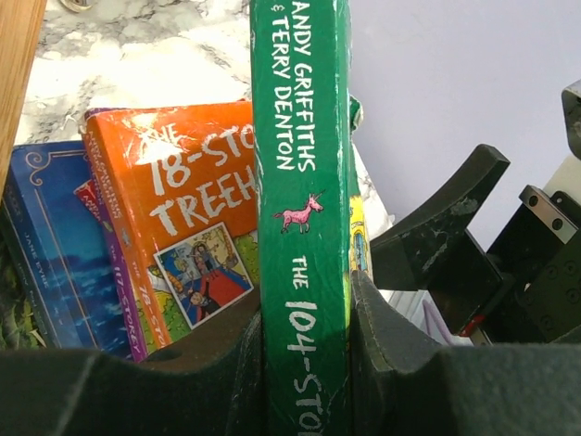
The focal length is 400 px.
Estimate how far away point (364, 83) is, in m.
0.67
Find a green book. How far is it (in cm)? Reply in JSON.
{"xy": [297, 28], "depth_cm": 9.5}
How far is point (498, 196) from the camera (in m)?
0.67
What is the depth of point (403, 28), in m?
0.61
